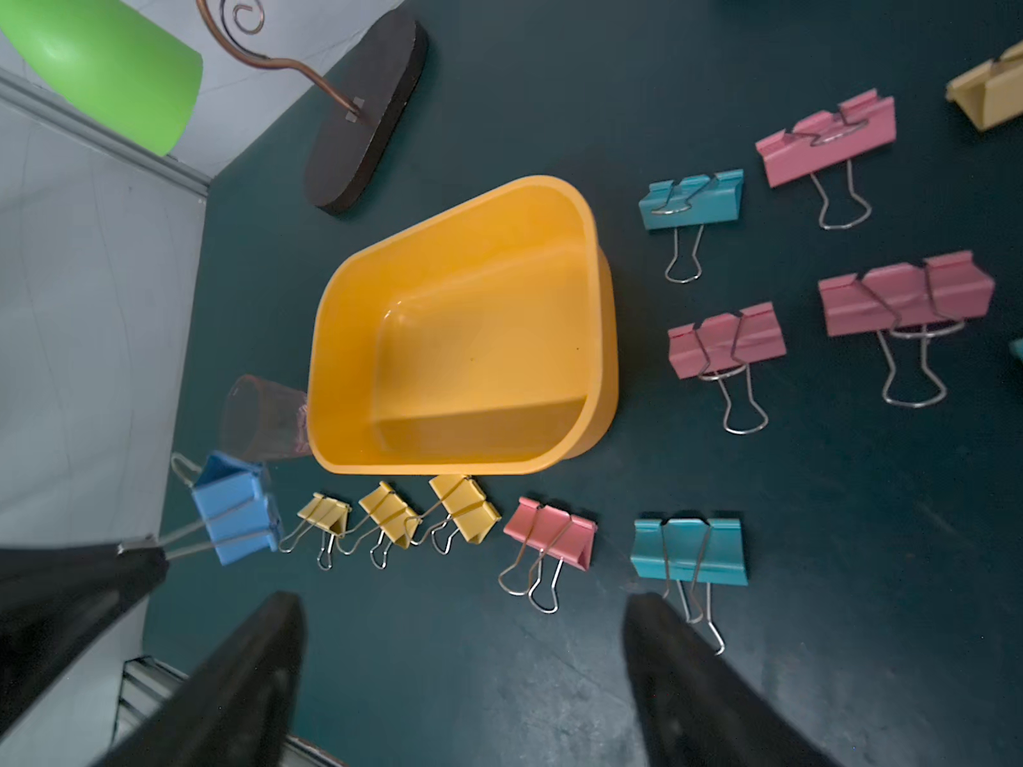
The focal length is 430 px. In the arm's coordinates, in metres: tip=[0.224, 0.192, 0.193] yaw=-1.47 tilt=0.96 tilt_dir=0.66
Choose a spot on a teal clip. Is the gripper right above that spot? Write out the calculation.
Teal clip: pixel (689, 551)
Going straight down, the gripper lands at: (656, 564)
Error right in the image ≈ 0.017 m
Error up in the image ≈ 0.006 m
Image right, in the arm's axes = (cos(yaw), sin(yaw)) = (cos(-1.47), sin(-1.47)) = (0.101, -0.995)
Image up, in the arm's axes = (-sin(yaw), cos(yaw)) = (0.995, 0.101)
Move = error right * image right + error up * image up = 0.017 * (0.101, -0.995) + 0.006 * (0.995, 0.101) = (0.008, -0.016) m
New position = tip + move = (0.224, 0.192) + (0.008, -0.016) = (0.232, 0.176) m
Distance to move = sqrt(0.008^2 + (-0.016)^2) = 0.018 m
Lined up (within 0.02 m)? 0.018 < 0.02, so yes
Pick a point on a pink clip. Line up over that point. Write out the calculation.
Pink clip: pixel (553, 532)
Going straight down, the gripper lands at: (656, 564)
Error right in the image ≈ -0.058 m
Error up in the image ≈ 0.014 m
Image right, in the arm's axes = (cos(yaw), sin(yaw)) = (cos(-1.47), sin(-1.47)) = (0.101, -0.995)
Image up, in the arm's axes = (-sin(yaw), cos(yaw)) = (0.995, 0.101)
Move = error right * image right + error up * image up = -0.058 * (0.101, -0.995) + 0.014 * (0.995, 0.101) = (0.008, 0.059) m
New position = tip + move = (0.224, 0.192) + (0.008, 0.059) = (0.232, 0.251) m
Distance to move = sqrt(0.008^2 + 0.059^2) = 0.060 m
Already lined up (within 0.02 m)? 0.060 >= 0.02, so no
